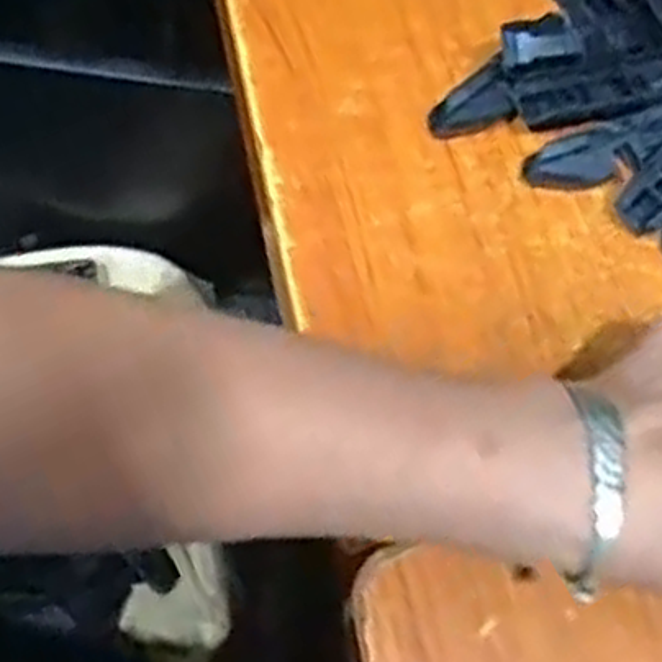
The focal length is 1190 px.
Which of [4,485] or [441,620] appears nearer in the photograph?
[4,485]

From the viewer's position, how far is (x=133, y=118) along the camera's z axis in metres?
0.941

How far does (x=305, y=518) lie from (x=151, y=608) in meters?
0.595

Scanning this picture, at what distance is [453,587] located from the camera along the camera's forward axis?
38.7cm

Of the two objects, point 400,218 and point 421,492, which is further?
point 400,218

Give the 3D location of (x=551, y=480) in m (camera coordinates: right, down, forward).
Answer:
(0.060, 0.041, 0.326)

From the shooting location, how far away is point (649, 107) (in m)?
0.457

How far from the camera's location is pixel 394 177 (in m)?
0.452

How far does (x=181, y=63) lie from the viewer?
0.878 metres

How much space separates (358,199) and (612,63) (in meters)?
0.118

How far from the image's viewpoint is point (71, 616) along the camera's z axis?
897 mm

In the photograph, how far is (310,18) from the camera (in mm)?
485

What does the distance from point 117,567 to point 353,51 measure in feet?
1.758

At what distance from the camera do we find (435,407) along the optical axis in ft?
1.069

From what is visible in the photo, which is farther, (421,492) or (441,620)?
(441,620)

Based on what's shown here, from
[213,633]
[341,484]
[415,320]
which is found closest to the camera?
[341,484]

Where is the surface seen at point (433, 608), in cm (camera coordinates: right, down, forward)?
(3.3, 8.8, 38.4)

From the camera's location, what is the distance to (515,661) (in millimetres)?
380

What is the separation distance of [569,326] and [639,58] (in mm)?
118

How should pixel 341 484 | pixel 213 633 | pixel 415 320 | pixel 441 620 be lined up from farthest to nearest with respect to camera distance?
pixel 213 633, pixel 415 320, pixel 441 620, pixel 341 484

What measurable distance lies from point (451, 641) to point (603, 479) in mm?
87

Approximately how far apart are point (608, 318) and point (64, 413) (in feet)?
0.686

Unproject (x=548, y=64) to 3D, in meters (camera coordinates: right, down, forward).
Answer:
(0.083, -0.101, 0.444)
